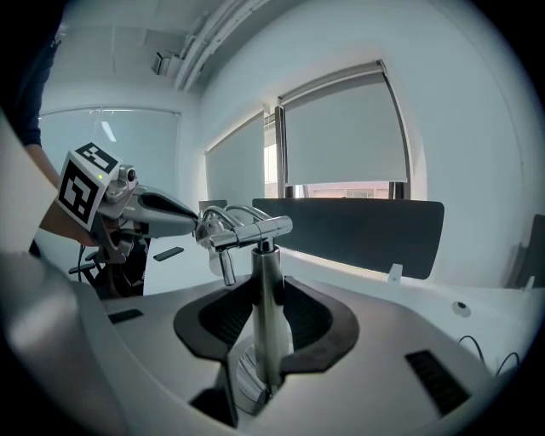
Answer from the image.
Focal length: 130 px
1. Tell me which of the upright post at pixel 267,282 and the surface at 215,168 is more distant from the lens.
the surface at 215,168
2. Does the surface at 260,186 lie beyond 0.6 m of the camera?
yes
